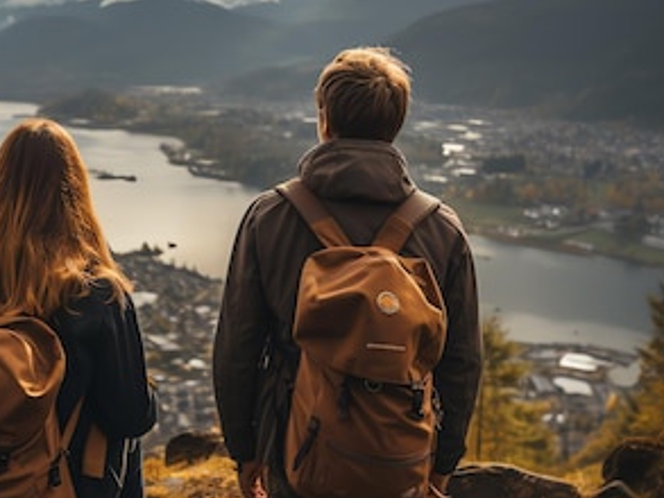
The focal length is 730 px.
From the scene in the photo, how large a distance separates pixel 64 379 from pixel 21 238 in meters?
0.46

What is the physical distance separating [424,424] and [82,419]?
3.51 ft

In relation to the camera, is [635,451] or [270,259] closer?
[270,259]

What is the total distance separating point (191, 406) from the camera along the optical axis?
106 feet

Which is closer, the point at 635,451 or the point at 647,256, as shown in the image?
the point at 635,451

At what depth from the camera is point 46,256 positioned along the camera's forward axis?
221 cm

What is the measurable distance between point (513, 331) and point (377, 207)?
43543 mm

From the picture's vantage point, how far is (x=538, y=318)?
48.7 metres

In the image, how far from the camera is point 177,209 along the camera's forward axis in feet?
222

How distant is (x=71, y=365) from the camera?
217cm

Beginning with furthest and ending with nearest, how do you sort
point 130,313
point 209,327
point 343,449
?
point 209,327
point 130,313
point 343,449

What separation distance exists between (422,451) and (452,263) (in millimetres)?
557

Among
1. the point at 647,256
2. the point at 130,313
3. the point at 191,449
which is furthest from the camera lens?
the point at 647,256

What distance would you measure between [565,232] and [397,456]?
7852cm

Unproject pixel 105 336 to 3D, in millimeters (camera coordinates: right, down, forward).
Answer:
(-723, 279, 2248)

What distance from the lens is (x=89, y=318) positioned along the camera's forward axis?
221cm

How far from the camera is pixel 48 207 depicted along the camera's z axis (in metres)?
2.28

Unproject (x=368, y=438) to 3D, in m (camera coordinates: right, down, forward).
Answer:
(0.09, 0.51, 2.01)

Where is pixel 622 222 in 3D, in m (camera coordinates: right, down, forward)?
(28.59, -2.58, 79.93)

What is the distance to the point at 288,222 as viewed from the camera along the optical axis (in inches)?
87.2

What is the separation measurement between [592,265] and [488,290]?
16.5m

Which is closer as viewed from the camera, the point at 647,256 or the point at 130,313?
the point at 130,313

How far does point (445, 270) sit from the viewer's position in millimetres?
2275
